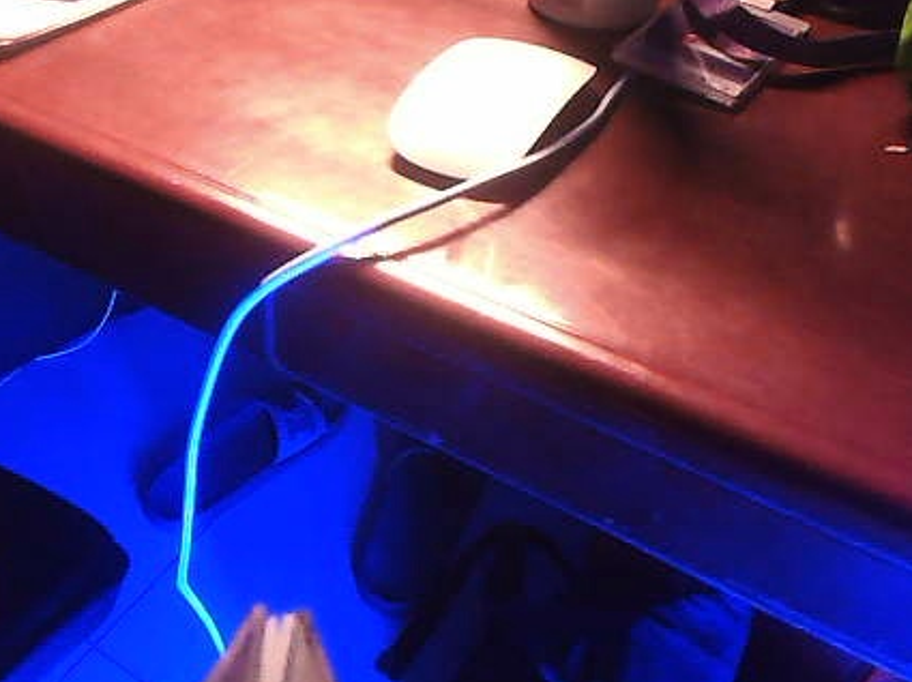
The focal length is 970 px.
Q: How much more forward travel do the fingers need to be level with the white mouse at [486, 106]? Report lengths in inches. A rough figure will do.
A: Estimated 12in.
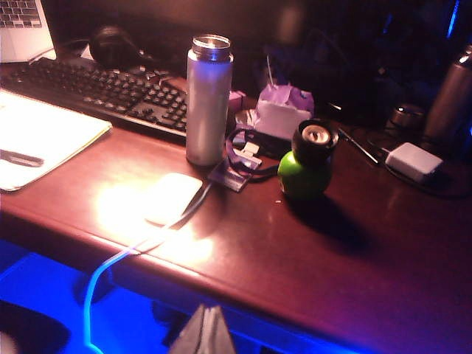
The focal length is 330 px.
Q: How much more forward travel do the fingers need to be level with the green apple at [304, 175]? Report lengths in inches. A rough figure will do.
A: Estimated 14in.
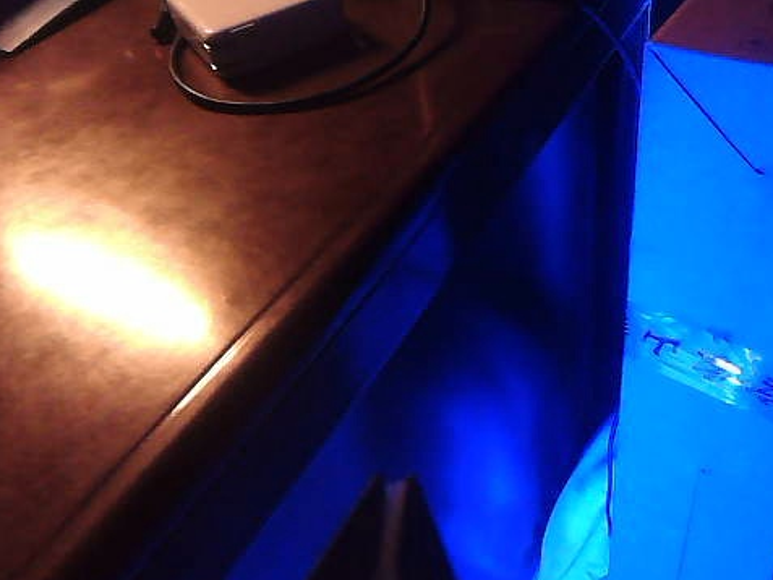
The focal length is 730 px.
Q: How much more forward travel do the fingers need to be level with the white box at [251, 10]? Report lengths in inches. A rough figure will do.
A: Estimated 13in.
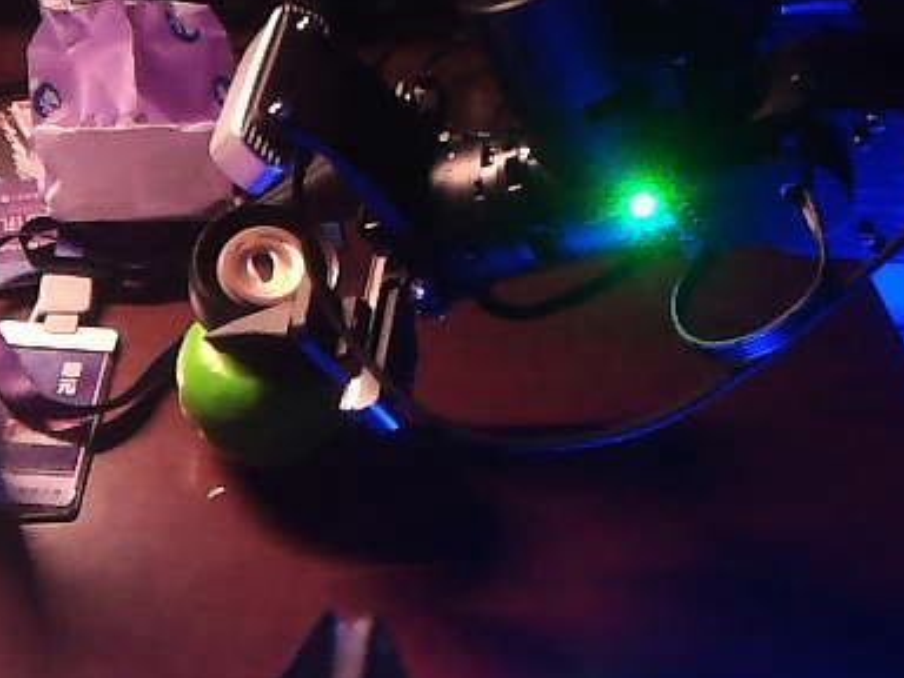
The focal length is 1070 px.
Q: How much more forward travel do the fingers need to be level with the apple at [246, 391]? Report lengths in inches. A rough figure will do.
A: Estimated 12in.
